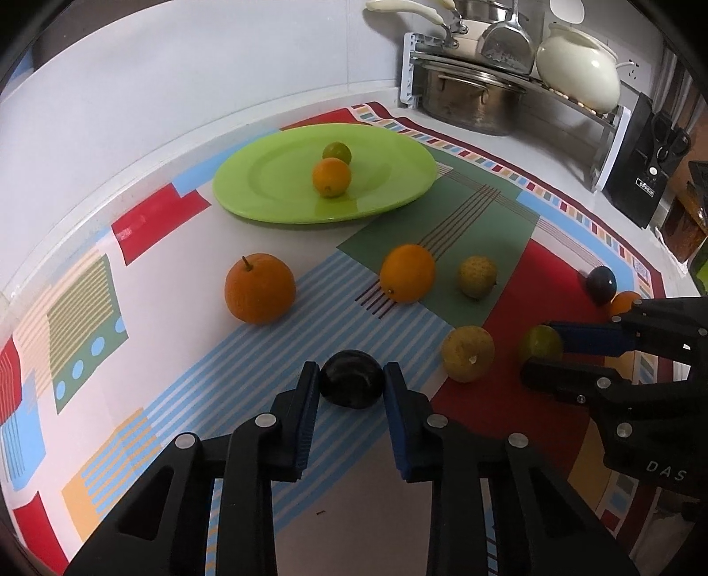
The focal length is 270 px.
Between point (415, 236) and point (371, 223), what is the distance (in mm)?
35

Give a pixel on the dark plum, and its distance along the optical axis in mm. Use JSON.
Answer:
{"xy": [352, 384], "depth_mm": 108}

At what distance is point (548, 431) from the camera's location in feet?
0.351

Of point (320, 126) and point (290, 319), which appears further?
point (320, 126)

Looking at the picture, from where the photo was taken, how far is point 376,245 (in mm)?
188

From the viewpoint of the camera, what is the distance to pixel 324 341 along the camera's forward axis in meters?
0.145

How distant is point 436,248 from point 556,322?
9.9 centimetres

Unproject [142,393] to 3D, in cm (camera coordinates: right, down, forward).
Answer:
(-12.6, 5.6, 12.1)

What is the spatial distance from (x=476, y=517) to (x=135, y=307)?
22.8 cm

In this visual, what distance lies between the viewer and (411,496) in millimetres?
97

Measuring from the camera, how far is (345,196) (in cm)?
21.3

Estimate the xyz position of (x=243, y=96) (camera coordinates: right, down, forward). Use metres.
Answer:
(-0.135, -0.253, 0.248)

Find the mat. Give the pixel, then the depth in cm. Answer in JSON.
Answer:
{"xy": [186, 399], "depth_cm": 12.3}

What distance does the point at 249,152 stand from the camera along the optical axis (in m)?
0.260

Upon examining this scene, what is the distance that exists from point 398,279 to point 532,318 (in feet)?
0.320

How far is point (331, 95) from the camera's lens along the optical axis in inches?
13.02

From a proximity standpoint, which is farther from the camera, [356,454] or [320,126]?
[320,126]

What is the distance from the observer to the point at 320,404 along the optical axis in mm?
124
